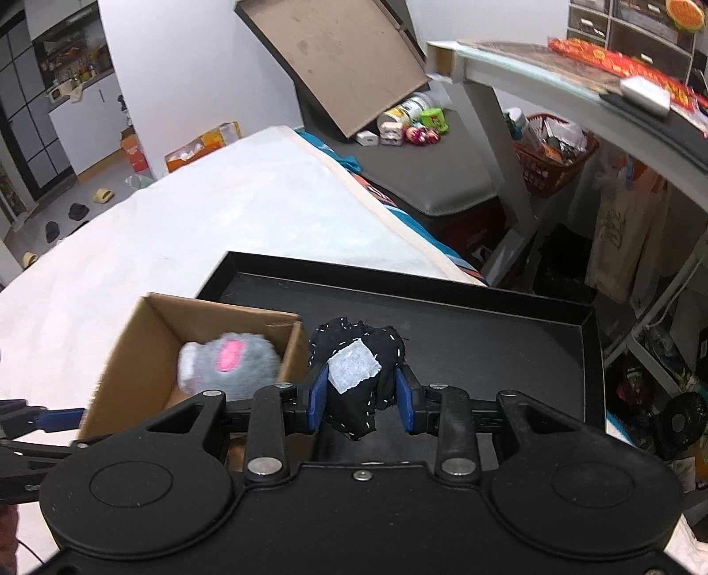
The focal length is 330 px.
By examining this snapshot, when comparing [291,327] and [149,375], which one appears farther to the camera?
[149,375]

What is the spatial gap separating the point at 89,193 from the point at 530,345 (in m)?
2.586

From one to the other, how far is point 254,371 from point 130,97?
156.6 centimetres

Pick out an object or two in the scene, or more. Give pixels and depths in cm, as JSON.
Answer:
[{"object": "black stitched soft toy", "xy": [354, 371], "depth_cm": 13.1}, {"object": "black tray", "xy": [465, 319], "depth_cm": 31.7}, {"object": "cardboard box", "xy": [132, 349], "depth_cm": 22.4}]

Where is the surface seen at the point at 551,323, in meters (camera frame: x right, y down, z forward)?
(0.196, 0.032, 0.301)

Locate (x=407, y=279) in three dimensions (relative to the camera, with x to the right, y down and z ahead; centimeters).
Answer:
(4.4, -1.2, 32.2)

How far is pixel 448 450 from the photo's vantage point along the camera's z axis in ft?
0.204

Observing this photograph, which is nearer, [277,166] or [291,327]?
[291,327]

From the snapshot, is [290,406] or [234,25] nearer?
[290,406]

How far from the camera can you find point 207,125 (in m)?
1.299

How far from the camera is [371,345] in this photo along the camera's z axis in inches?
5.41

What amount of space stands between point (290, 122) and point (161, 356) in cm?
159.2

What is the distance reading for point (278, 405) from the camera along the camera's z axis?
0.084 meters

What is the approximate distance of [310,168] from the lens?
52.6 centimetres

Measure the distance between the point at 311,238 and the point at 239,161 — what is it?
0.311m

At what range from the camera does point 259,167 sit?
559 mm

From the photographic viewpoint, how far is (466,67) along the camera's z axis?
9.94 inches

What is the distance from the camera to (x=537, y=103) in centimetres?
21.7
